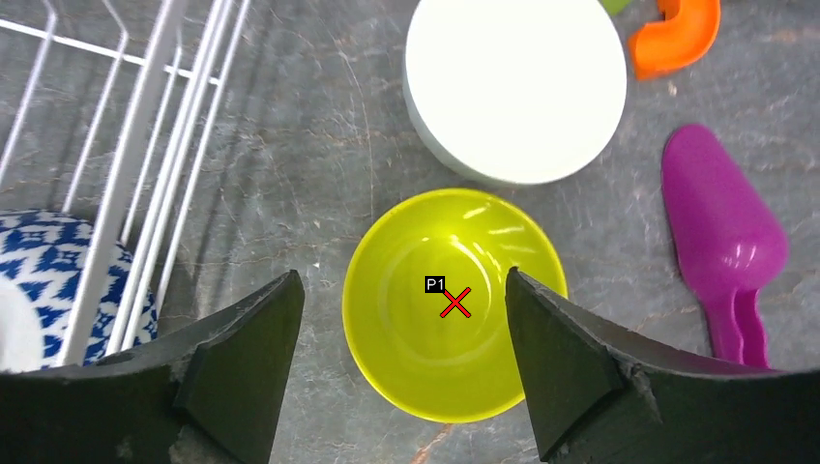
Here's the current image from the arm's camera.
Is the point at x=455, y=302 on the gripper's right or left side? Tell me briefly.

Right.

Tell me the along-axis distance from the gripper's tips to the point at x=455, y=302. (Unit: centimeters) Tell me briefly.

Approx. 4.1 cm.

